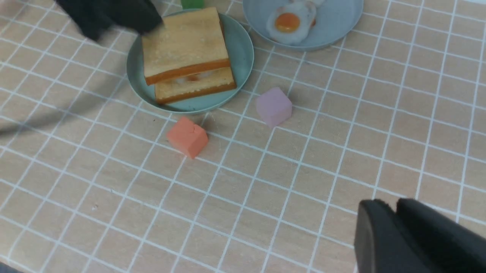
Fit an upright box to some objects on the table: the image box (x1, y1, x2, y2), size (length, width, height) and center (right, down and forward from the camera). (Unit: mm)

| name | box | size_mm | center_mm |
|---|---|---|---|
| orange cube | [167, 117, 208, 159] | [41, 38, 36] | [-70, 7, 447] |
| purple cube | [256, 87, 292, 128] | [38, 36, 36] | [41, -36, 459] |

